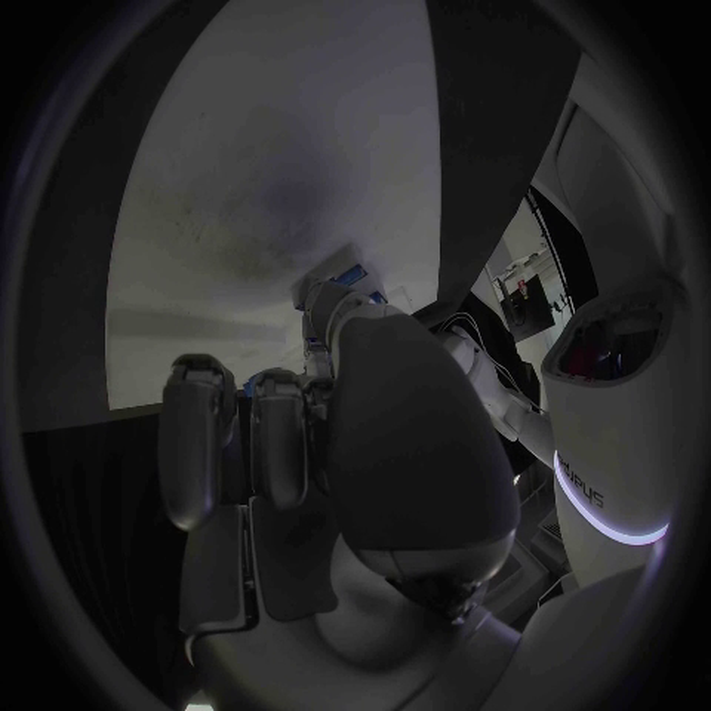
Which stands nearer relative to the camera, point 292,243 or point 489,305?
point 292,243

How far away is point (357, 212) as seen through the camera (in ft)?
0.33

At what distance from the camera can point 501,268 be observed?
1.25 meters

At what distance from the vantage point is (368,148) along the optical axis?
6.9cm

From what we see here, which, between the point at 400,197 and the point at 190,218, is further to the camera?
the point at 400,197

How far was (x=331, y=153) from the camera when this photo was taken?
0.07m

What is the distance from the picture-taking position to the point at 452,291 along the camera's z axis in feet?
1.18

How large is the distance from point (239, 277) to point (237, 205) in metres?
0.04

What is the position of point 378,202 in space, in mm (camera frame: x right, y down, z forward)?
(16, -69, 100)

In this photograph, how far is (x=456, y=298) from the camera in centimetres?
45.1

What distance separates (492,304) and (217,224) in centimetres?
179.4

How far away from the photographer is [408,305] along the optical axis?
308mm

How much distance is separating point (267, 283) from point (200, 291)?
43mm

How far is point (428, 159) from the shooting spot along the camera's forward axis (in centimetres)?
8.1

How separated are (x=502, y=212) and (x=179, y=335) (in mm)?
300

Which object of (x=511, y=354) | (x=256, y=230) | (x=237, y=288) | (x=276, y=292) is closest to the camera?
(x=256, y=230)

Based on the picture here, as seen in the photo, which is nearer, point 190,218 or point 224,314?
point 190,218

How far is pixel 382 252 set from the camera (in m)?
0.15

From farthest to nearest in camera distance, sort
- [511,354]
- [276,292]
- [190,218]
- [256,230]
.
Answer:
[511,354] > [276,292] > [256,230] > [190,218]

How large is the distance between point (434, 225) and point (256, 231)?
0.429ft

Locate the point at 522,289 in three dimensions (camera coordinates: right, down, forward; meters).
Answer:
(1.373, -0.415, 1.206)

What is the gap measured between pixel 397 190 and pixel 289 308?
0.11 meters

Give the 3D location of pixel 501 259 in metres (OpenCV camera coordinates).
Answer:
(1.187, -0.594, 1.230)
